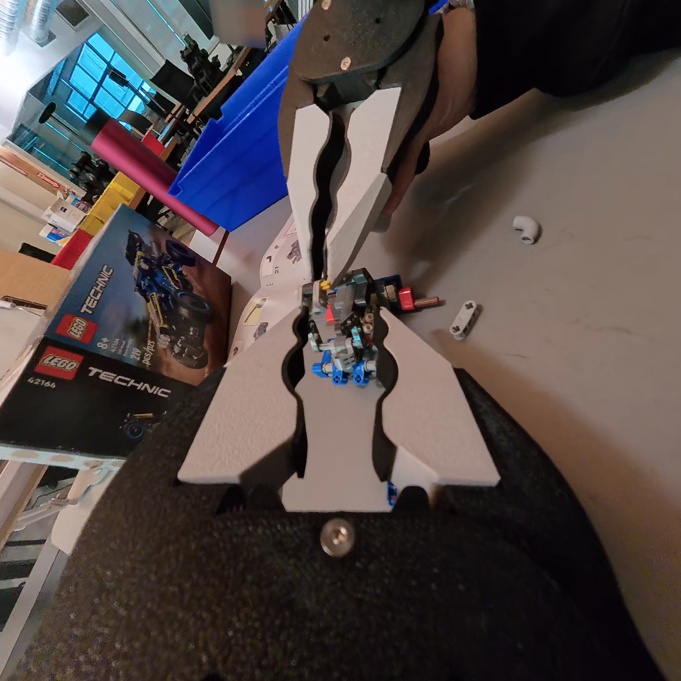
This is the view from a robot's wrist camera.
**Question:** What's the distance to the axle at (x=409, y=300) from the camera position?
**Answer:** Around 188 millimetres.

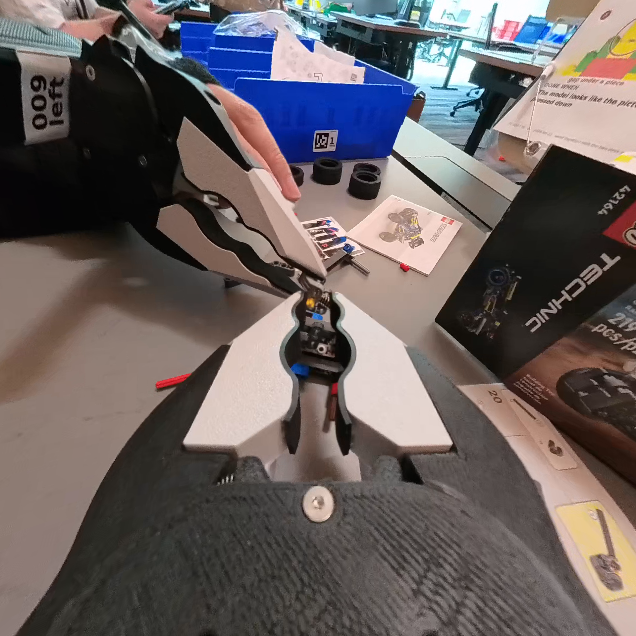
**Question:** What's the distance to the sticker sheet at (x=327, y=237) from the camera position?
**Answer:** Around 307 millimetres.

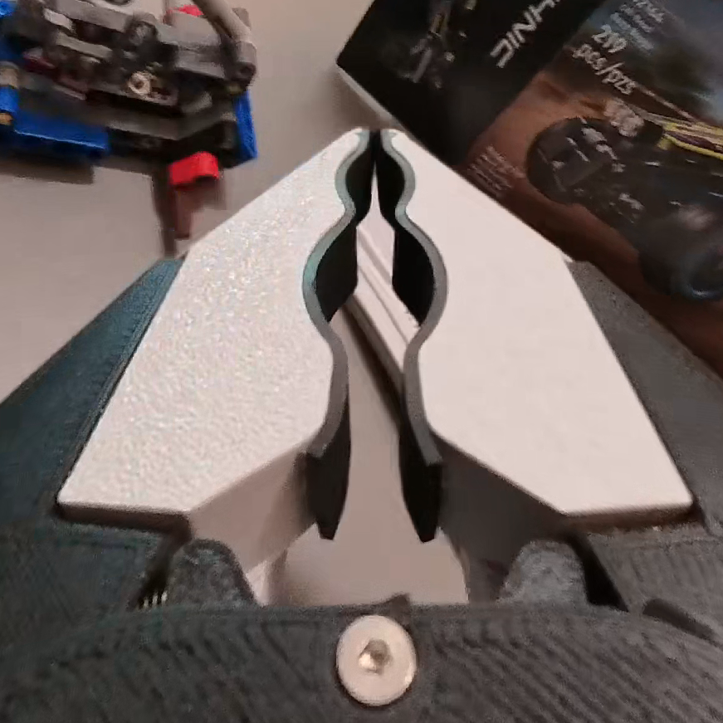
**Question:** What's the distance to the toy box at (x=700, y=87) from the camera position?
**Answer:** Around 210 millimetres.

